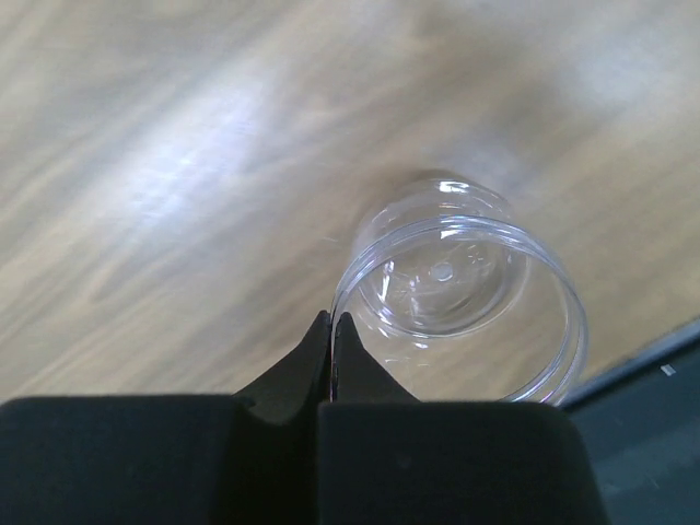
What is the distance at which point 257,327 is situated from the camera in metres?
0.211

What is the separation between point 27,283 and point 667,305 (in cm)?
31.0

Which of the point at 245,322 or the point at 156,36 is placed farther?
the point at 245,322

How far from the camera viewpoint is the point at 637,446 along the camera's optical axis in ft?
0.777

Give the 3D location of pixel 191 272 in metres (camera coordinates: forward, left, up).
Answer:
(0.201, 0.076, -0.002)

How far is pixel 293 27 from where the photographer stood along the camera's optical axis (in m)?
0.166

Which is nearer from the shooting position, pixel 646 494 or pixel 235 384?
pixel 235 384

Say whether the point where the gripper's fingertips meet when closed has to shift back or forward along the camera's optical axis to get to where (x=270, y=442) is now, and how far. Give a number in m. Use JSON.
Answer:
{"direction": "back", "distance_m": 0.104}

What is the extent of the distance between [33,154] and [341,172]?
5.25 inches

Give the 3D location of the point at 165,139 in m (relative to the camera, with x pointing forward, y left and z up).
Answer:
(0.181, 0.079, 0.054)

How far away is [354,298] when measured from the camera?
0.199 metres

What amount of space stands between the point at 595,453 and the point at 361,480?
26.4cm

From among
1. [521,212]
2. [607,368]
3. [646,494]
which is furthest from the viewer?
[646,494]

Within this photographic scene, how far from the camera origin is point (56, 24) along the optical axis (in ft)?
0.544

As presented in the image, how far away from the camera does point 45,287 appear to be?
0.204m

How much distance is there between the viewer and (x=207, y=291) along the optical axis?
0.205 meters

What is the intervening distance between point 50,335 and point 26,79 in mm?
119

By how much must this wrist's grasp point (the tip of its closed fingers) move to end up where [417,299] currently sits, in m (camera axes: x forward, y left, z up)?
(0.051, -0.036, 0.004)

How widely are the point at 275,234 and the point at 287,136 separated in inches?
1.72

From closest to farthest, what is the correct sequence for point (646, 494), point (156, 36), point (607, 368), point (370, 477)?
point (370, 477)
point (156, 36)
point (607, 368)
point (646, 494)

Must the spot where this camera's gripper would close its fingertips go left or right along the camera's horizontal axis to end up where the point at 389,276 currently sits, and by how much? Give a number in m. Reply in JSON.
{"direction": "right", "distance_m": 0.023}

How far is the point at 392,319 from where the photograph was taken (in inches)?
8.03

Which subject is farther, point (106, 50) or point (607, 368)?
point (607, 368)

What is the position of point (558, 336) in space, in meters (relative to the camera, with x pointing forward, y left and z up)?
(0.212, -0.103, -0.034)

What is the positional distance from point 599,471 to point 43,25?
346 mm

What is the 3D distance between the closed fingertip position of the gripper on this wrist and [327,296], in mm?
57

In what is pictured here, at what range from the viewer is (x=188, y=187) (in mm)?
188
